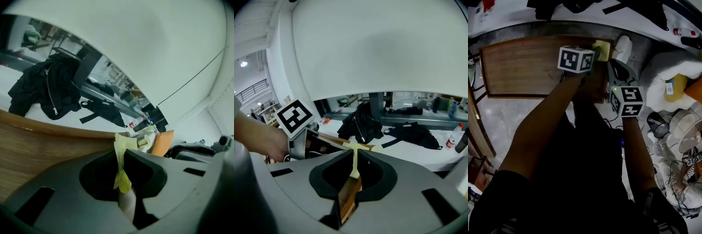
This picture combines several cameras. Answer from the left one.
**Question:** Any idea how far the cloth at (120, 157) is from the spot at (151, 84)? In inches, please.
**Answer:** Best guess: 23.7in.

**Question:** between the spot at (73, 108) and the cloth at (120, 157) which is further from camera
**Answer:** The spot at (73, 108), I'd say.

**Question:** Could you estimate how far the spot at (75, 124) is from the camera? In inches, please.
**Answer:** Approximately 15.0in.

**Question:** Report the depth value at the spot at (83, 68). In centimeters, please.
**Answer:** The camera is 33.6cm from the spot at (83, 68).

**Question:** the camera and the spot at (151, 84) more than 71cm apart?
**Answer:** no

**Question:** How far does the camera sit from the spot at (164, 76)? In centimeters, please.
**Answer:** 46.2cm or so.

